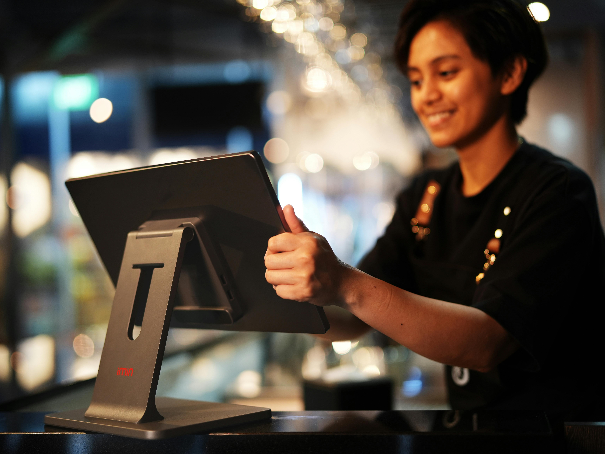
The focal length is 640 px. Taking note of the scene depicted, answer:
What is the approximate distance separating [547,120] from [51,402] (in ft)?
15.0

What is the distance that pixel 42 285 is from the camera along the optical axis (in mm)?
6046

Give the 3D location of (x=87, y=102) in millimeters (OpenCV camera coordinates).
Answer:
(-2096, -1211, 6179)

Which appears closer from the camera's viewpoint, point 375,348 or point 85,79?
point 375,348

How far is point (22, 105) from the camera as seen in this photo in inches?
228

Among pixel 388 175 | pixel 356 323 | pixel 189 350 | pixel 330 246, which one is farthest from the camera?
pixel 388 175

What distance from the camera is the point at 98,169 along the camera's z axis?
6.11m

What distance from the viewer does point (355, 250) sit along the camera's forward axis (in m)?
5.51

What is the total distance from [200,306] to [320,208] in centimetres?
474

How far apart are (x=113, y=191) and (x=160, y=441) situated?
41cm

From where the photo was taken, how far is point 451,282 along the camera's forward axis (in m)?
1.35

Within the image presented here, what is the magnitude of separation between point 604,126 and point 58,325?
5.32 metres

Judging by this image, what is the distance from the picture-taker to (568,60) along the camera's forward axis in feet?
17.7

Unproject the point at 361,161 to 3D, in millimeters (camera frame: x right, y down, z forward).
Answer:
(550, -609, 5928)

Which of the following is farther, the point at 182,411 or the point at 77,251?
the point at 77,251

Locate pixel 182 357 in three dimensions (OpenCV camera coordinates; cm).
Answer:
(-59, 64, 313)

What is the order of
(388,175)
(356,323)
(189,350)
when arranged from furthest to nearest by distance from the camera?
1. (388,175)
2. (189,350)
3. (356,323)

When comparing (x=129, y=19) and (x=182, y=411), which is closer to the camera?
(x=182, y=411)

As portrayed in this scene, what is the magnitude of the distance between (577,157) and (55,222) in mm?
4754

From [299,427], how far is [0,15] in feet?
19.5

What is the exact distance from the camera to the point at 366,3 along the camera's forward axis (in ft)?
13.0

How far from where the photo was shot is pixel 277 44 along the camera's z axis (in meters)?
5.52

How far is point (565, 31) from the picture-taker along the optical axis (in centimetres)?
520
